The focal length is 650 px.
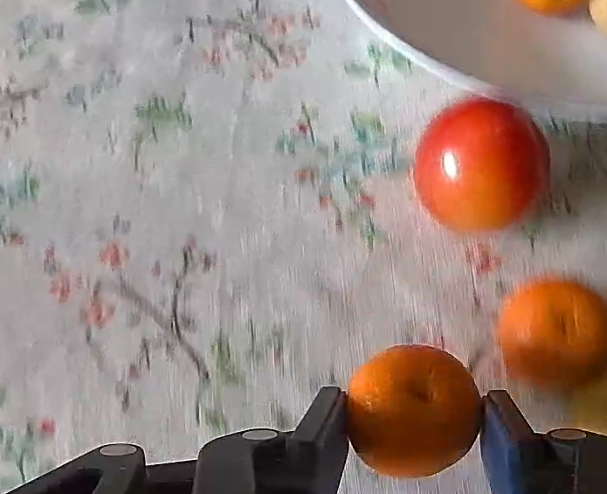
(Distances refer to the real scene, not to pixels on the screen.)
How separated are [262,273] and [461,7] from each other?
0.135m

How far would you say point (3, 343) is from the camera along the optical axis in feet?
0.653

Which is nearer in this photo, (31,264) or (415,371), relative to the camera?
(415,371)

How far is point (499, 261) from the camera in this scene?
0.667ft

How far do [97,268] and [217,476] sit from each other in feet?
0.440

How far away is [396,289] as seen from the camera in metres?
0.202

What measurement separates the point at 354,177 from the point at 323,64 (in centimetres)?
5.4

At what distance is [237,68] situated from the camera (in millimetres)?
250

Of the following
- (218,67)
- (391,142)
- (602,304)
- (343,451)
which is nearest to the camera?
(343,451)

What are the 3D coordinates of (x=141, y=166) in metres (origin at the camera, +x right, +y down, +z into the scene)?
(-0.059, -0.029, 0.230)

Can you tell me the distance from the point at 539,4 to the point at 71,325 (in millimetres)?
205

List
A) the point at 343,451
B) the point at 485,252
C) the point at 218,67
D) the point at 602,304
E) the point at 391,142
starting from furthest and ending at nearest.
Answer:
the point at 218,67
the point at 391,142
the point at 485,252
the point at 602,304
the point at 343,451

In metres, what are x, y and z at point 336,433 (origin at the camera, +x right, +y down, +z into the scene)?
(0.006, 0.037, 0.128)

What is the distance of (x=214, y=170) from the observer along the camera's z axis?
0.227 metres

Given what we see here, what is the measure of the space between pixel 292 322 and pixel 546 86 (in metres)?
0.123

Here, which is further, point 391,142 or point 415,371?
point 391,142

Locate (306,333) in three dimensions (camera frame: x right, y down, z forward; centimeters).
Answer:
(0.1, 2.6, 19.7)

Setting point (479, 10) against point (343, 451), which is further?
point (479, 10)

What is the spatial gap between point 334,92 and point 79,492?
18.2 cm

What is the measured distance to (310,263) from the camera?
0.684ft

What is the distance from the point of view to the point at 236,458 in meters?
0.099

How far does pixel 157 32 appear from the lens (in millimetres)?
262

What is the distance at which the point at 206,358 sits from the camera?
19.6cm
